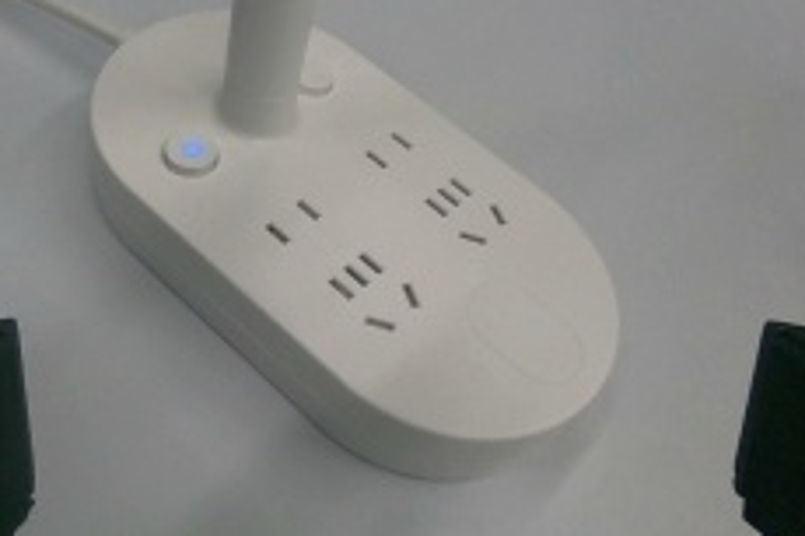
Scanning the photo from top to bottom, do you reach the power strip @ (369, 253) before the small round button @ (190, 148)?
no

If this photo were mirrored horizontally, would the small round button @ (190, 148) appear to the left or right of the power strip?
right

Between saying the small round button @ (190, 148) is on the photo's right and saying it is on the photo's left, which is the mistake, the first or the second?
the first

